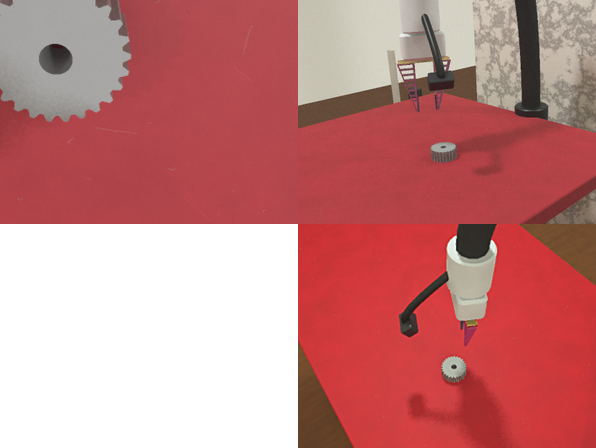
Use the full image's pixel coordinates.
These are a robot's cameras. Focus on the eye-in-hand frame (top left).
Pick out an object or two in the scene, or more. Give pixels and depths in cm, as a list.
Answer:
- gear [61,24]: 15.2 cm

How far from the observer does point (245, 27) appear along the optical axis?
186 millimetres

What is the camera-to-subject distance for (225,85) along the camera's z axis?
19.9 centimetres

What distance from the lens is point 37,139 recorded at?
20.3 cm

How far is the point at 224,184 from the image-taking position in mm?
232

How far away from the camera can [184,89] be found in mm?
198

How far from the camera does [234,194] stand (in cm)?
23.6
